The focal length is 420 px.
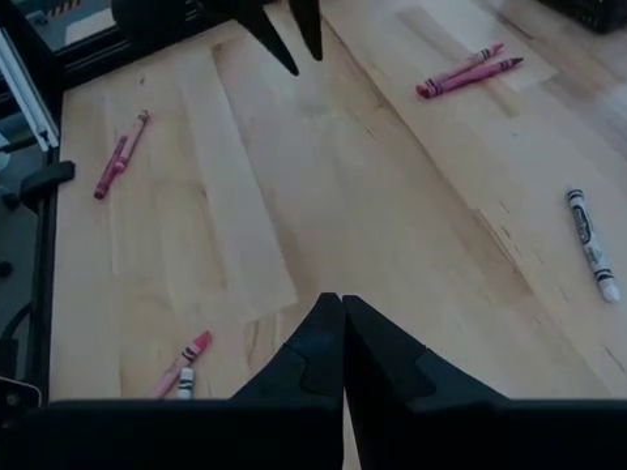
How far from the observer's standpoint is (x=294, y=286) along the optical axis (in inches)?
12.09

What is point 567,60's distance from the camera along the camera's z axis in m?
0.370

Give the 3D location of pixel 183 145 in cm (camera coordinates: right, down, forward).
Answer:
(-13.0, -9.0, 42.4)

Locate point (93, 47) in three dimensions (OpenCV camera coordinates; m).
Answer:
(-0.288, -0.245, 0.548)

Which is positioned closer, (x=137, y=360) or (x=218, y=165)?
(x=137, y=360)

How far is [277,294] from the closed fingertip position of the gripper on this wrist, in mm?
201

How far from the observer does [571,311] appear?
256 millimetres

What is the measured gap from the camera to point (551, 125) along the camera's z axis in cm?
33.5

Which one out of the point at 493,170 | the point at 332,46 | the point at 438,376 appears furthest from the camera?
the point at 332,46

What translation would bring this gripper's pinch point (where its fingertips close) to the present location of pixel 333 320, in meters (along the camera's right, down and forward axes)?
(-0.004, -0.002, -0.021)

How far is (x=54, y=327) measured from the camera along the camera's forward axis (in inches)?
13.16

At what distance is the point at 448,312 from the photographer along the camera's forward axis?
27.1 centimetres

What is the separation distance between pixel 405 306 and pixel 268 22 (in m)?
0.205

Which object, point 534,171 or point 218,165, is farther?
point 218,165

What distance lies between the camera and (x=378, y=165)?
35.2 centimetres

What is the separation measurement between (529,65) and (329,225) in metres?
0.231

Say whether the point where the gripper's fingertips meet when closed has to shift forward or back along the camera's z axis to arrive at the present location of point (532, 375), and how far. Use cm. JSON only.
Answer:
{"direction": "forward", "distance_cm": 13.2}

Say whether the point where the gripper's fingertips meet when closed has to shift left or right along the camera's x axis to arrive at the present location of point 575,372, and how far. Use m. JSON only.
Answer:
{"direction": "right", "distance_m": 0.137}

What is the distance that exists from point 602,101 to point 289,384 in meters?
0.381

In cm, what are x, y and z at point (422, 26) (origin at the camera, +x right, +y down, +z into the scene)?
(11.3, -21.6, 44.3)

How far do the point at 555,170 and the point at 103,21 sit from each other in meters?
0.638

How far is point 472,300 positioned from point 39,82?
535 millimetres

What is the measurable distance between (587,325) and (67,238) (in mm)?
414

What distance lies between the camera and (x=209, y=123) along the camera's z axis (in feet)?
1.420

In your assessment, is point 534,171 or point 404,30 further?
point 404,30

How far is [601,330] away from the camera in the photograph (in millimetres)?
246

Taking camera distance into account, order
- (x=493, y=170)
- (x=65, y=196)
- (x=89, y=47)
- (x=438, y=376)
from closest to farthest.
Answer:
(x=438, y=376) < (x=493, y=170) < (x=65, y=196) < (x=89, y=47)
